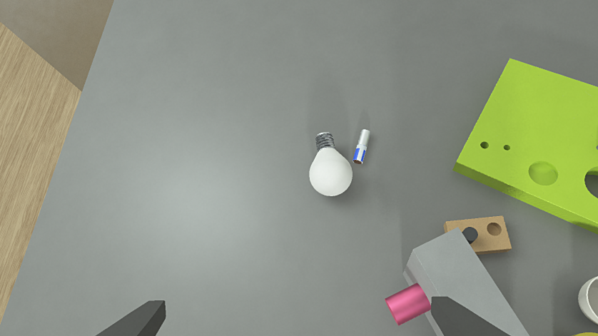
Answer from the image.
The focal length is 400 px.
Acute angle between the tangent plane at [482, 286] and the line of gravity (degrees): 90
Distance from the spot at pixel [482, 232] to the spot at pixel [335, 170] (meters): 0.196
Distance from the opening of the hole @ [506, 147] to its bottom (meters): 0.010
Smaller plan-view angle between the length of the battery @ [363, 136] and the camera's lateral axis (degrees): 72
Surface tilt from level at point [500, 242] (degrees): 0
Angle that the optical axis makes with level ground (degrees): 64
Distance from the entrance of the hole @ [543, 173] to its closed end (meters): 0.007
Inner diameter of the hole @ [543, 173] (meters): 0.034
